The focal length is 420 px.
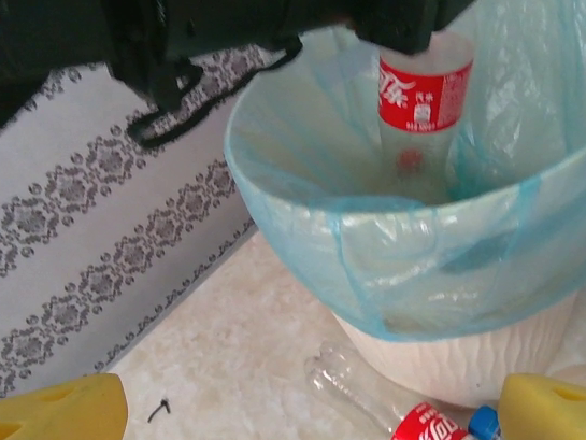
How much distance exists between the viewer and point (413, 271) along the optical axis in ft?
0.672

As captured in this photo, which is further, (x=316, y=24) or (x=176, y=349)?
(x=176, y=349)

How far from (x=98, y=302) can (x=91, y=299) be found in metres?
0.012

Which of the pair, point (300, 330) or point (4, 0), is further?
point (300, 330)

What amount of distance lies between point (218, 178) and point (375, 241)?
1.718 feet

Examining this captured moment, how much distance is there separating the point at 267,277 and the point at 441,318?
39.2cm

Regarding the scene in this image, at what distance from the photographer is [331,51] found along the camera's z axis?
380mm

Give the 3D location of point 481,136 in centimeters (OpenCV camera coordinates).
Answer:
(16.9, -7.5, 37.4)

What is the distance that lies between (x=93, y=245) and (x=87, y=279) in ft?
0.163

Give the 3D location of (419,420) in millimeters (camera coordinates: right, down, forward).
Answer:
(107, 169, 346)

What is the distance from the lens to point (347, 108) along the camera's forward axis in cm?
40.5

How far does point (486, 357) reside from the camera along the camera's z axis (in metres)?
0.298

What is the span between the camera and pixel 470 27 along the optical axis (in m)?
0.340

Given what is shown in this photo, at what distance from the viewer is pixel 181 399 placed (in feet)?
1.683

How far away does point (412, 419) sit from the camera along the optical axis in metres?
0.348

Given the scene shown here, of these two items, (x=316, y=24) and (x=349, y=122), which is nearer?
(x=316, y=24)

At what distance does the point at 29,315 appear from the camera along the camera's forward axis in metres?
0.560
